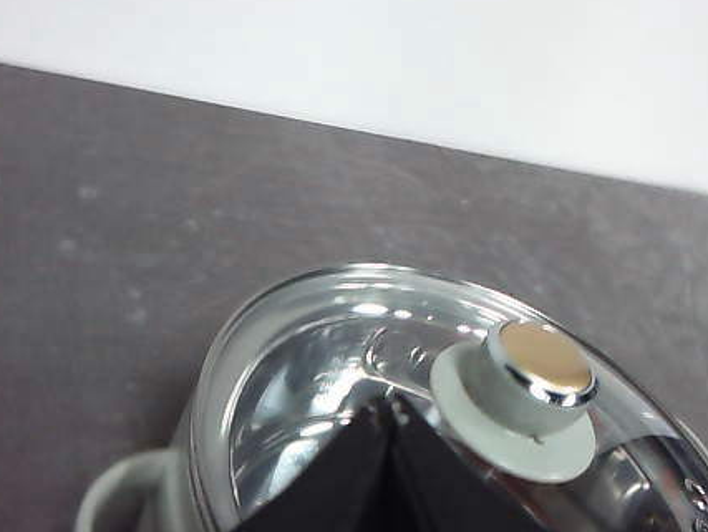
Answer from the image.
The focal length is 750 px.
Tell me: pixel [445, 398] or pixel [286, 511], which is nearer the camera?
pixel [286, 511]

How far does pixel [174, 212] lie from the point of view of this shot in cm?
62.2 cm

Distance of pixel [286, 227] from the lens in cm?
65.8 cm

Let me know the depth of pixel [40, 343]. Give it in cm.
46.4 cm

